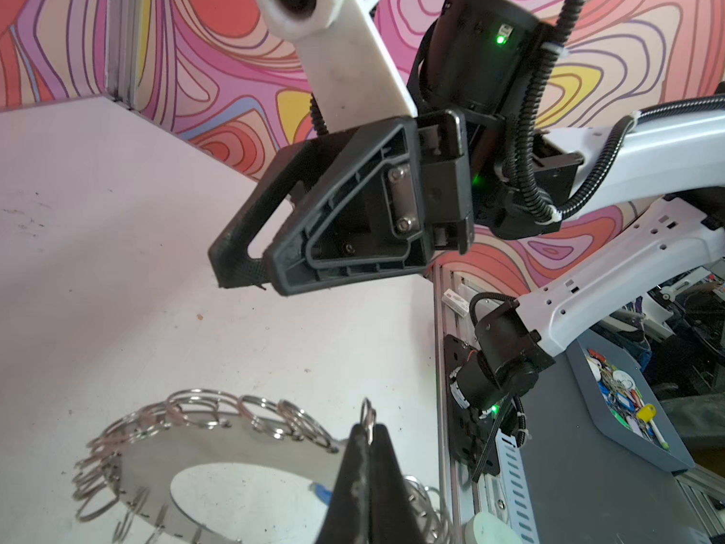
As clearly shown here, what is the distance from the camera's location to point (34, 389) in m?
0.27

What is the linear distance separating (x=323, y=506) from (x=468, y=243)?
0.886 feet

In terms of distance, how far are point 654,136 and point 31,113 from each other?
0.76m

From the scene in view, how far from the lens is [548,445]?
1.618 ft

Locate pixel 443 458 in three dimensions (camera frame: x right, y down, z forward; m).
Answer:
(0.098, 0.208, 0.394)

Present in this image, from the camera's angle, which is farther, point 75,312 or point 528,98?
point 75,312

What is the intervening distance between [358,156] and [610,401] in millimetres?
771

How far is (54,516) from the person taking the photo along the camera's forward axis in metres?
0.23

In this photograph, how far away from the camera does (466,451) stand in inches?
16.13

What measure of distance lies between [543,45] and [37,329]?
0.44 m

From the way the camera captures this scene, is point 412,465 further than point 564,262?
No

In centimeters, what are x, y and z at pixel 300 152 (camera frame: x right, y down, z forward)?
(-2.9, -5.3, 15.3)

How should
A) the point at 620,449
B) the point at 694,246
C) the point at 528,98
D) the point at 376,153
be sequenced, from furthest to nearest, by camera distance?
the point at 620,449 > the point at 694,246 > the point at 528,98 > the point at 376,153

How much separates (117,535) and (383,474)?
10.60 inches

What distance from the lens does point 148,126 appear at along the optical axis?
58.7 centimetres

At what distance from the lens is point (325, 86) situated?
147 millimetres

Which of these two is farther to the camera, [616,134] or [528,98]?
[616,134]

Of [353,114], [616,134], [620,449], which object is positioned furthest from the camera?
[620,449]

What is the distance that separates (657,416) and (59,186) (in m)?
1.07

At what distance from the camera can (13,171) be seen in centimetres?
39.6

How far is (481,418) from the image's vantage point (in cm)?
45.3

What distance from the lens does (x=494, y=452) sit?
42.6 centimetres

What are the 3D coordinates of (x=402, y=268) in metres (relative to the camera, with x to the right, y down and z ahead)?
(0.018, -0.002, 0.146)
